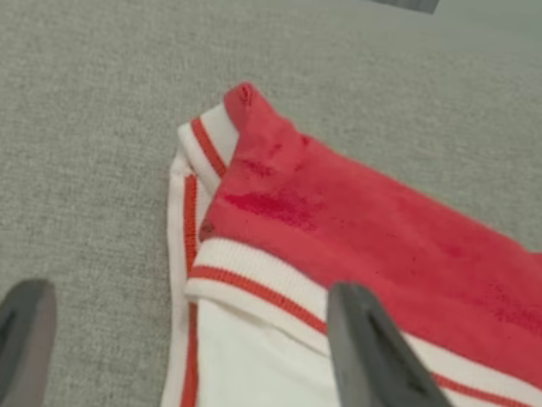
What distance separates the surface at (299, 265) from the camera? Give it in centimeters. Around 16.6 cm.
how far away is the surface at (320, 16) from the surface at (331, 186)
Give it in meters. Around 0.175 m.
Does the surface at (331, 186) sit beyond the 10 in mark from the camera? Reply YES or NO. NO
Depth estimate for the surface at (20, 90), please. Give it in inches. 8.8 in.
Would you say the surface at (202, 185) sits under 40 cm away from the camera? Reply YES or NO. YES
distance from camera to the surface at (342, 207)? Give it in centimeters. Roughly 17.8 cm from the viewpoint.
